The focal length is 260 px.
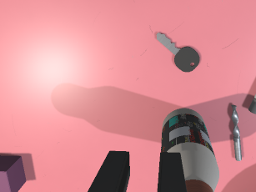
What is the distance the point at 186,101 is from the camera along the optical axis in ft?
0.862

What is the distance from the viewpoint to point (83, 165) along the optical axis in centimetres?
30.5

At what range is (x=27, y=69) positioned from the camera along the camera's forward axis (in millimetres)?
276

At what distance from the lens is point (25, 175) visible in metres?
0.320

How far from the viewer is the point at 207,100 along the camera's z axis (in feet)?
0.850

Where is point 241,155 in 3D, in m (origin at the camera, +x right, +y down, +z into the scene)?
(0.124, 0.066, 0.268)

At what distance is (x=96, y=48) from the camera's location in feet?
0.850

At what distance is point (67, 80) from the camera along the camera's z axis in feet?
0.900

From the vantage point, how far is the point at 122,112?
0.277 meters

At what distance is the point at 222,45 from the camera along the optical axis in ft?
0.785
